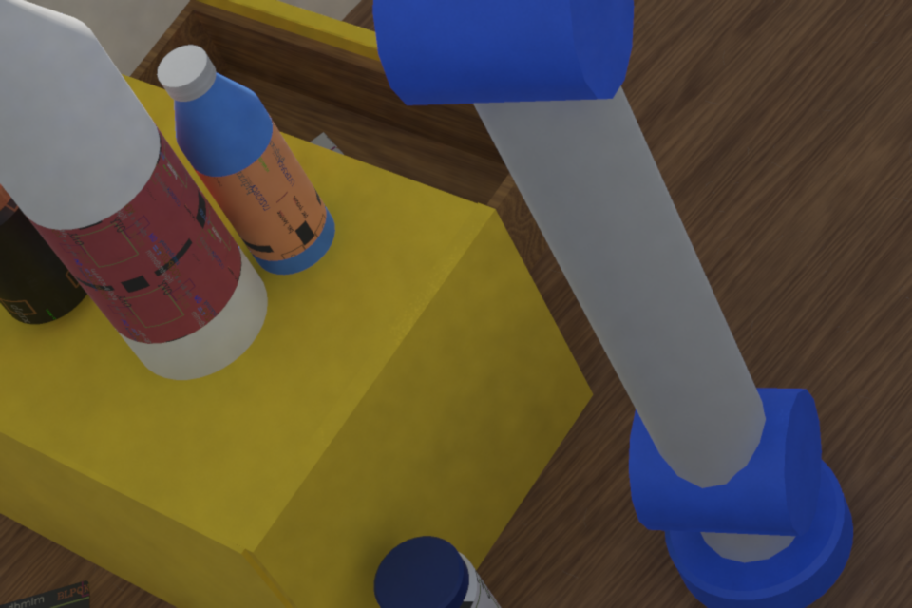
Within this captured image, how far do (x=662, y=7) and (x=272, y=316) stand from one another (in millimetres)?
477

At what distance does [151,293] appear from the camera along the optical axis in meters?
1.333

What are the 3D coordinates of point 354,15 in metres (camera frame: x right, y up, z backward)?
(-0.079, 0.225, -1.837)

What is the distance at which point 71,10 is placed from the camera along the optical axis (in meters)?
1.978

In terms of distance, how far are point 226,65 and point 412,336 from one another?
15.17 inches

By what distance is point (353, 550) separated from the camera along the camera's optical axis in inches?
54.86

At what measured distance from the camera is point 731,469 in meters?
1.326

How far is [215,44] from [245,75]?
0.032 meters

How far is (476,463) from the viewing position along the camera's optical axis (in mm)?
1471

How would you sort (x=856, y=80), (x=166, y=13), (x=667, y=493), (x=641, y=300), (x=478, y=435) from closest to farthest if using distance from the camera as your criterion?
(x=641, y=300) → (x=667, y=493) → (x=478, y=435) → (x=856, y=80) → (x=166, y=13)

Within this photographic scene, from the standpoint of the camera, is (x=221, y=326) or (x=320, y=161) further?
(x=320, y=161)

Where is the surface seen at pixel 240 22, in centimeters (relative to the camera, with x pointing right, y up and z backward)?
(-14.7, 19.3, -160.9)

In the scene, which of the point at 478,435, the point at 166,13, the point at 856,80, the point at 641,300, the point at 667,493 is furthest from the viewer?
the point at 166,13

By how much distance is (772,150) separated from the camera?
162.6cm

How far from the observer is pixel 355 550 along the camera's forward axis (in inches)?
54.93

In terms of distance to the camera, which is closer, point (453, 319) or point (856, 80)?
point (453, 319)

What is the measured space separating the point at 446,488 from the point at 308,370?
0.134 meters

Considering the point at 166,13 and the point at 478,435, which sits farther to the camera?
the point at 166,13

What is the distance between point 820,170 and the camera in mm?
1603

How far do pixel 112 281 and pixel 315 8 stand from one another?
2.944 feet

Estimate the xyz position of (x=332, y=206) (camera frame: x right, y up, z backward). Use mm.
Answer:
(-76, 60, -1443)

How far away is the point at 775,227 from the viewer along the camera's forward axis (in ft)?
5.209

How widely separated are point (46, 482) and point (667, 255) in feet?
1.610
